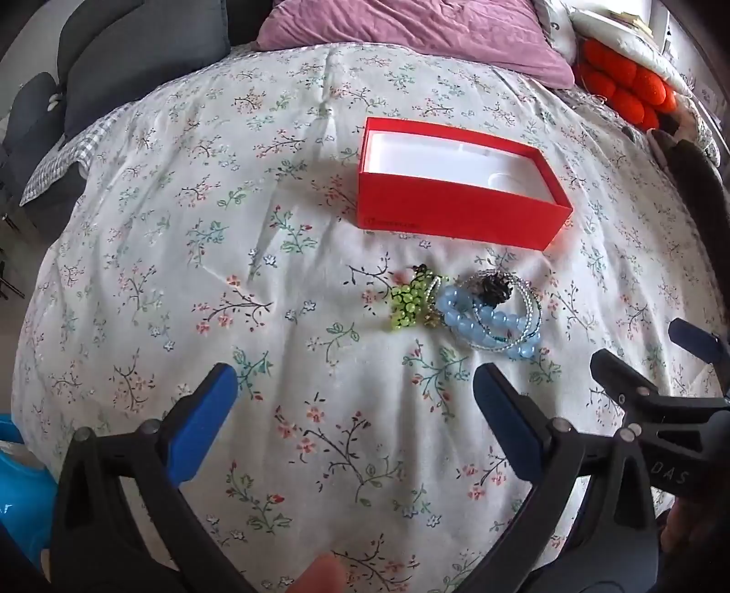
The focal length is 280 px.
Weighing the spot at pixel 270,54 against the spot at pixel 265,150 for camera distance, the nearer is the spot at pixel 265,150.
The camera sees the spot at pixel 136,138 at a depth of 35.3 centimetres.
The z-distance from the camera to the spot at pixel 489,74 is 36.1 centimetres.
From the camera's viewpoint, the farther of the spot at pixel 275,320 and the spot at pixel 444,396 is the spot at pixel 275,320.
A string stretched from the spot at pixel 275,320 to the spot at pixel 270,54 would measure 54.4 centimetres.
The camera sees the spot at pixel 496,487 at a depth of 12.4 centimetres.
